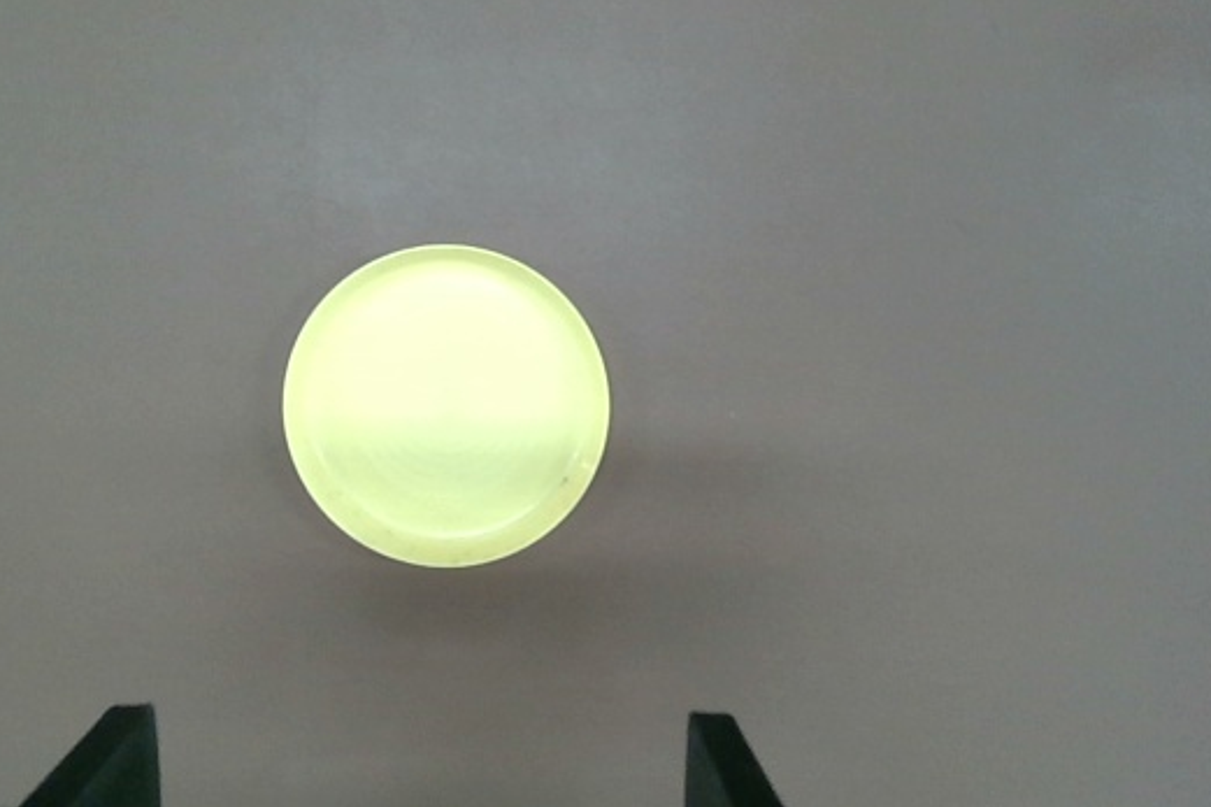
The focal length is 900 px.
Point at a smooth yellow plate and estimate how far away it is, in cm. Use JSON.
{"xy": [445, 394], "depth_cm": 52.8}
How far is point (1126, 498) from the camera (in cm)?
53.9
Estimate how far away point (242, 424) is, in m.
0.532
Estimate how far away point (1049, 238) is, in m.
0.519
